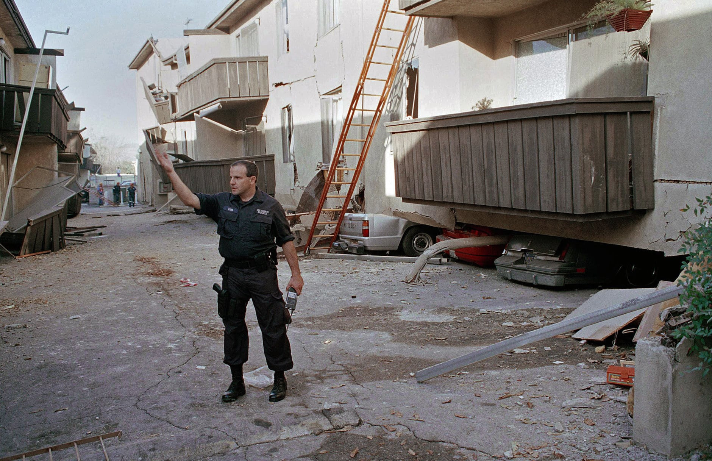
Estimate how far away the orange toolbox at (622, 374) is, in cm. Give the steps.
Edge pixels: (606, 375), (634, 375)
Actual size: about 20.6 cm
Size in pixels = 634 - 606 = 28 px
Focal length: about 590 px
Distance = focal length * actual size / size in pixels = 590 * 20.6 / 28 = 434.1 cm
